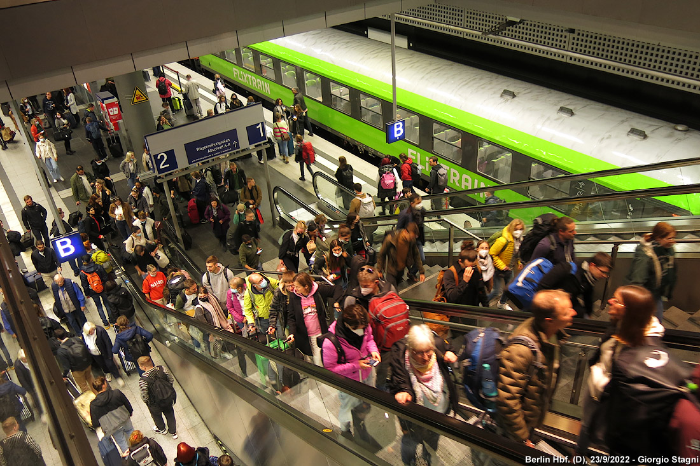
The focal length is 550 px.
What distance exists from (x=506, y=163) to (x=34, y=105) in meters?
21.5

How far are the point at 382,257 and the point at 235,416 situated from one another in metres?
2.68

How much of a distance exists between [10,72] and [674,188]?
905 centimetres

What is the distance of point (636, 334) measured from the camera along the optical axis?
9.62 ft

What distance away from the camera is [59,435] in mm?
2359

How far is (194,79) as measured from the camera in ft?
82.4

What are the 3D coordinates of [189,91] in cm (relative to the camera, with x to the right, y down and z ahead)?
(-586, -520, 2025)

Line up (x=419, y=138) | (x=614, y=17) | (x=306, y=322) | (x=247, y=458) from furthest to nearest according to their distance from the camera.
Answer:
(x=419, y=138) → (x=614, y=17) → (x=247, y=458) → (x=306, y=322)

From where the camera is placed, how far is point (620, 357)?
2855 millimetres

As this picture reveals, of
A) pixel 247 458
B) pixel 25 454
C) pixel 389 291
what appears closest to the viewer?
pixel 25 454

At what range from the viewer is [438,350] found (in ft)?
12.4

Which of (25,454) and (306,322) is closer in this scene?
(25,454)

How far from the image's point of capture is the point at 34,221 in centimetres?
1230

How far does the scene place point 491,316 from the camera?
458 cm

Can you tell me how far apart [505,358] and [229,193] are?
10.8 meters

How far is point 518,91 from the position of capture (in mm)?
12078

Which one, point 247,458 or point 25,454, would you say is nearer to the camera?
point 25,454

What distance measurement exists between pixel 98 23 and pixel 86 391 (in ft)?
17.9

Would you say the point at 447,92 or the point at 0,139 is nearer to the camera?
the point at 447,92

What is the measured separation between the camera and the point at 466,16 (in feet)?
47.7

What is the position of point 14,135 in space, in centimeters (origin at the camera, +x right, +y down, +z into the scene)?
(-1260, -365, 2075)

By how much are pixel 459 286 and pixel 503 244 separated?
125cm

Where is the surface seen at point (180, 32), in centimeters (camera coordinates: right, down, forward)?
(-282, -333, 918)
